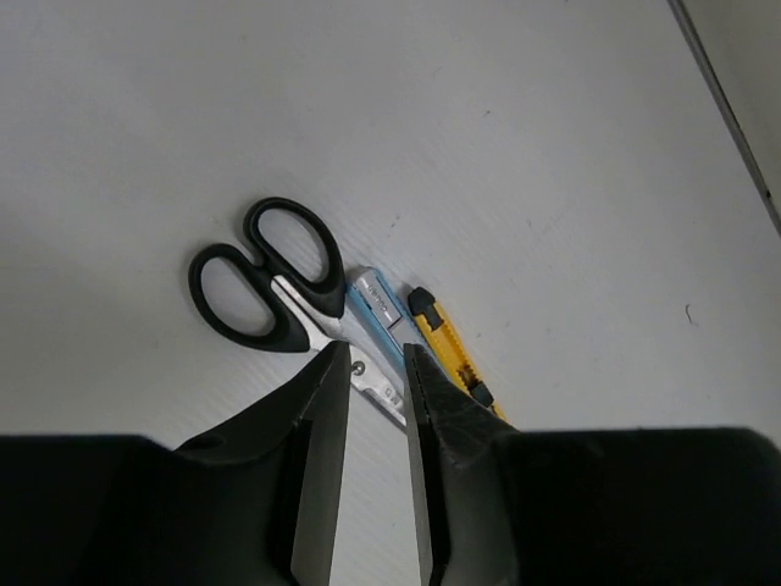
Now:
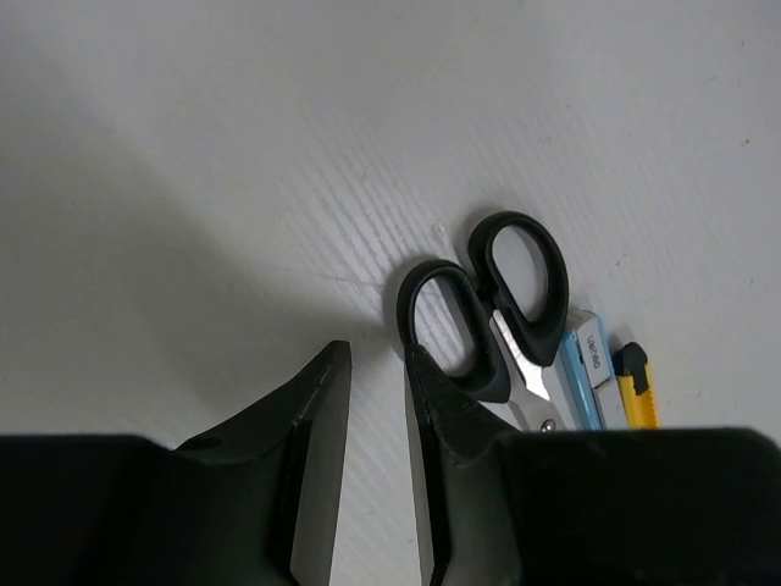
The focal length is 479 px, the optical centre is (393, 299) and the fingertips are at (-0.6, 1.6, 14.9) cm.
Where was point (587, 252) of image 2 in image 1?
[357, 220]
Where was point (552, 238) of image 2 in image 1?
[314, 214]
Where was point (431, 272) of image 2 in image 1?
[207, 254]
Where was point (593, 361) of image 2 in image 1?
[380, 306]
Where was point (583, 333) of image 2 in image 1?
[362, 284]
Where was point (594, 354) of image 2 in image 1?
[379, 300]
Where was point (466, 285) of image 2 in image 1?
[241, 259]
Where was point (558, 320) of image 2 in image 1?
[338, 277]
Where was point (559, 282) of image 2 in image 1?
[331, 247]
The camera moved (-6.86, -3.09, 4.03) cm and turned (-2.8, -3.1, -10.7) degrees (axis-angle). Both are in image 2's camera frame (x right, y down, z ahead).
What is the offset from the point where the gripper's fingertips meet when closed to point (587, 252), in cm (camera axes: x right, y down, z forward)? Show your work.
In image 1: (357, 220)
Lens distortion: small
With the camera's turn undone = (357, 220) rotated by (2.8, 3.1, 10.7) degrees = (400, 193)
Parallax in x = 400 - 587 = -187 px
Pixels from centre = 400 - 393 = 7 px
Depth = (focal length * move right - pixels from centre * move ahead) / parallax = (479 * (-6.86) - 7 * 4.03) / (-187) = (-3285.94 - 28.21) / (-187) = -3314.15 / (-187) = 17.7 cm
Right of the camera = (x - centre x) * depth / focal length = (587 - 393) * 17.7 / 479 = 7.2 cm
Down from the camera = (y - centre y) * depth / focal length = (252 - 299) * 17.7 / 479 = -1.7 cm
From the fingertips = (right, down, depth) - fingertips = (7.2, -1.7, 17.7) - (-0.6, 1.6, 14.9) = (7.8, -3.3, 2.8) cm
Between the fingers? no
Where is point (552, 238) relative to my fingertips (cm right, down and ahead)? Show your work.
In image 1: (314, 214)
Lens distortion: small
With the camera's turn undone = (314, 214) rotated by (2.8, 3.1, 10.7) degrees = (359, 179)
Parallax in x = 359 - 552 = -193 px
Pixels from centre = 359 - 393 = -34 px
Depth = (focal length * move right - pixels from centre * move ahead) / parallax = (479 * (-6.86) - (-34) * 4.03) / (-193) = (-3285.94 - (-137.02)) / (-193) = -3148.92 / (-193) = 16.3 cm
Right of the camera = (x - centre x) * depth / focal length = (552 - 393) * 16.3 / 479 = 5.4 cm
Down from the camera = (y - centre y) * depth / focal length = (238 - 299) * 16.3 / 479 = -2.1 cm
From the fingertips = (right, down, depth) - fingertips = (5.4, -2.1, 16.3) - (-0.6, 1.6, 14.9) = (6.0, -3.7, 1.4) cm
Between the fingers? no
